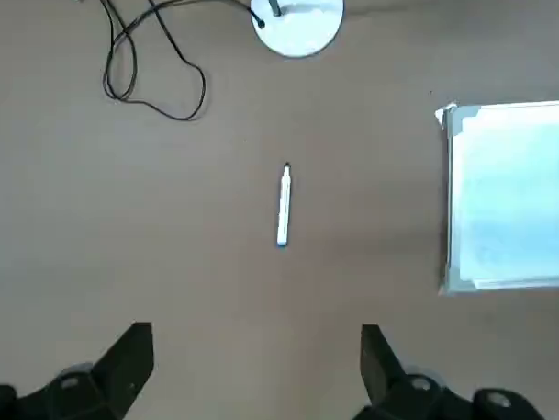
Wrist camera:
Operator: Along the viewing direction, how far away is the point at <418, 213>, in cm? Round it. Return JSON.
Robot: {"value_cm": 58}
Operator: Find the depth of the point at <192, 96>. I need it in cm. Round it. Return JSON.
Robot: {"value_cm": 57}
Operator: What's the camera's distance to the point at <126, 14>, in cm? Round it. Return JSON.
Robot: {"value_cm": 55}
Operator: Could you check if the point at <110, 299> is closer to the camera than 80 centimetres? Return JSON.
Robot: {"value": true}
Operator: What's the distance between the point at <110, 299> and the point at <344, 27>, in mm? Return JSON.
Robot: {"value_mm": 591}
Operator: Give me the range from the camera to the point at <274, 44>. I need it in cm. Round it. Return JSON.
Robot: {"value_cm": 55}
